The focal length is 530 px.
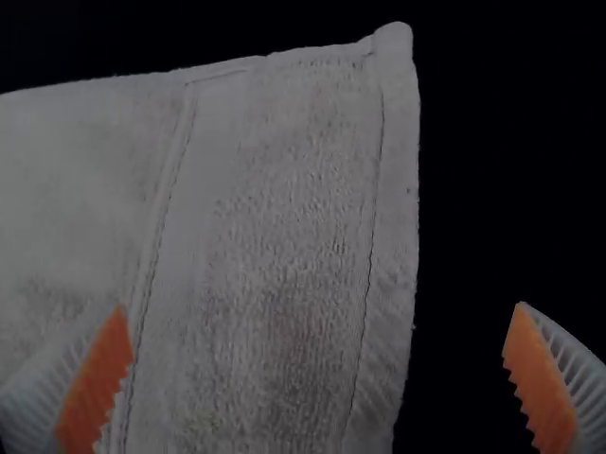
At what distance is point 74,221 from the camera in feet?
0.608

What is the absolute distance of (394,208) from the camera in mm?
152

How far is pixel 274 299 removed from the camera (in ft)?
0.500

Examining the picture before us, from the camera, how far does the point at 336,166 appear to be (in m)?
0.161

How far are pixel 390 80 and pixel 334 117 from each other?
0.023 metres

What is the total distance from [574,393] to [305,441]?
0.076 m

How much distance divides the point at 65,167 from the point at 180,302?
0.286 ft

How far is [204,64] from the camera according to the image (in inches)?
7.68

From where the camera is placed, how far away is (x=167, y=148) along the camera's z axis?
0.183 metres

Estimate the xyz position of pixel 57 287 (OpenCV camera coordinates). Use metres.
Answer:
(-0.096, 0.019, 0.178)

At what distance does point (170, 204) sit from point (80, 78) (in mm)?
101

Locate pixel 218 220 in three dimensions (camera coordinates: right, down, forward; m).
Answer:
(-0.029, -0.005, 0.167)

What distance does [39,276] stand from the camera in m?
0.182

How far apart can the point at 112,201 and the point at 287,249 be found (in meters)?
0.074

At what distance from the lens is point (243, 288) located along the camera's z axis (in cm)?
15.6

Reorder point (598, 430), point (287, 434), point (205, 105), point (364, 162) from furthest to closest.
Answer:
point (205, 105) > point (364, 162) > point (287, 434) > point (598, 430)

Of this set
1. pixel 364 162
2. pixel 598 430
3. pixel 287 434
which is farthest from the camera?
pixel 364 162

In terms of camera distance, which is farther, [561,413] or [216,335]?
[216,335]

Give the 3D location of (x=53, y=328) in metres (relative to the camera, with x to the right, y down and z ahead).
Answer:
(-0.096, 0.034, 0.171)

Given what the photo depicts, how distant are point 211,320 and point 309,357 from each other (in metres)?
0.033

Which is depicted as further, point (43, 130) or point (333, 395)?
point (43, 130)

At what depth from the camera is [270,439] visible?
0.454 feet
